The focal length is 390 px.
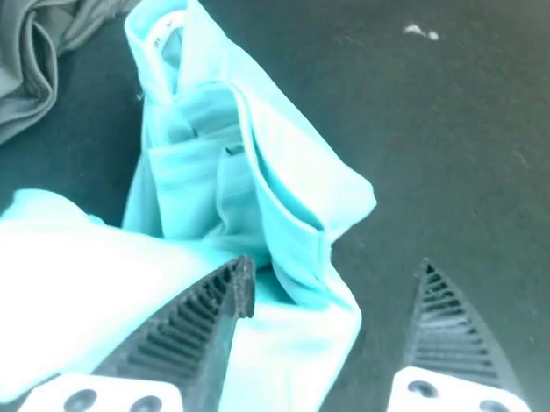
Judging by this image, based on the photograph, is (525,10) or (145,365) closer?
(145,365)

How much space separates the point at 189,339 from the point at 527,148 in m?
0.224

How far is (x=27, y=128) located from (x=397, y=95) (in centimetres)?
20.5

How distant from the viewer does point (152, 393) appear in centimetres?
7.4

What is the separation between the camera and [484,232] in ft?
0.718

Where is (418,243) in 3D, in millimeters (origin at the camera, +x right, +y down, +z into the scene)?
(79, 20, 216)

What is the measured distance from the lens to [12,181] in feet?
0.689

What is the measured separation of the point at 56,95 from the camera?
218mm

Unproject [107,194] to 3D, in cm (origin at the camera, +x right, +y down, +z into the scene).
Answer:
(-8.9, -0.6, 21.2)

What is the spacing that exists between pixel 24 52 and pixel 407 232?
225 mm

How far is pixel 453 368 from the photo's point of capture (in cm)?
8.3

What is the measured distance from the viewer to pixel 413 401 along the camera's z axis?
73mm

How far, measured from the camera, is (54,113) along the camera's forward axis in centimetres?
21.7

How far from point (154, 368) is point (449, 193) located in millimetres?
189

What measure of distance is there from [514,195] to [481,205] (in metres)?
0.021

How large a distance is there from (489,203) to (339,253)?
0.091 m

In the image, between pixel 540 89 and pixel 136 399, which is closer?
pixel 136 399

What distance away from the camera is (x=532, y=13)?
24.3 centimetres

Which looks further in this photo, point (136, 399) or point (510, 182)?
point (510, 182)

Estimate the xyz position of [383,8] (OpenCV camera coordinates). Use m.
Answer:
(0.065, -0.118, 0.235)

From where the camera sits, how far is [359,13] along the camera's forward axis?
0.234 metres
